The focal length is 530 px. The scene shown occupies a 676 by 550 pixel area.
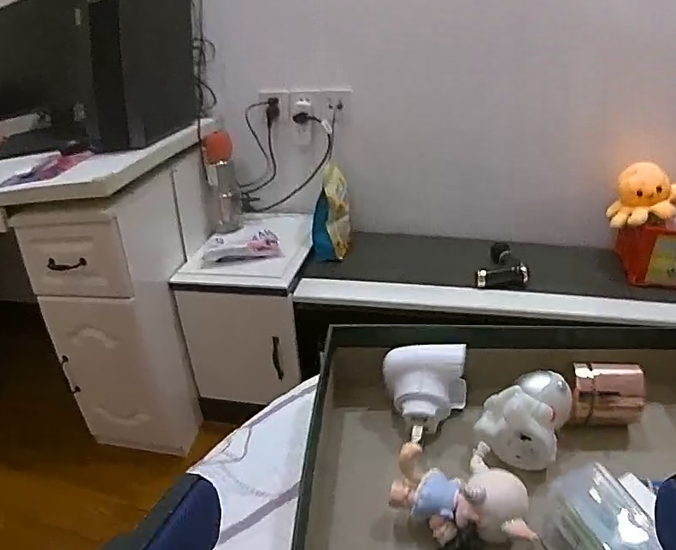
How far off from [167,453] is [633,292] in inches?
48.63

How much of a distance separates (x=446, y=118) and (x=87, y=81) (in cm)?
87.9

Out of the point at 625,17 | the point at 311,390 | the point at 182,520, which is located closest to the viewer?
the point at 182,520

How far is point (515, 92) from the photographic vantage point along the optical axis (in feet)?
3.972

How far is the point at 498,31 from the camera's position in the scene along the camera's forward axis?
1153 millimetres

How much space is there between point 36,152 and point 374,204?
96.9cm

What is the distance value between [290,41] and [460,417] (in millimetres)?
1177

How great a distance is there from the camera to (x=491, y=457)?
315mm

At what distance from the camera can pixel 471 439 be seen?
33.2 centimetres

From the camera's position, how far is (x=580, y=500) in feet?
0.703

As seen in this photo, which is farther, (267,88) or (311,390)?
(267,88)

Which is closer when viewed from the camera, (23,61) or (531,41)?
(531,41)

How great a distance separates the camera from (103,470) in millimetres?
1225

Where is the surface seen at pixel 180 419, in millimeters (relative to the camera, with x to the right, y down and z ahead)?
(-409, 353, 1265)

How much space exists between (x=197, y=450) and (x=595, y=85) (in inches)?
54.19

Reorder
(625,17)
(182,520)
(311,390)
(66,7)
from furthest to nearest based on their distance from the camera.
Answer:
(66,7)
(625,17)
(311,390)
(182,520)

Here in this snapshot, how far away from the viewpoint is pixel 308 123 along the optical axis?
52.86 inches

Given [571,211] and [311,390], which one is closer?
[311,390]

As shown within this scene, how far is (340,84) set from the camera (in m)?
1.296

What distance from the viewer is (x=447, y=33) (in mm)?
1184

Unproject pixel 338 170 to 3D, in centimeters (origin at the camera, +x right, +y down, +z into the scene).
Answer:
(-0.4, -25.7, 128.7)

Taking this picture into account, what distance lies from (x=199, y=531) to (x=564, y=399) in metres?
0.271

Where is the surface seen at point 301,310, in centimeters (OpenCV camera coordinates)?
(-8.3, 7.9, 117.4)
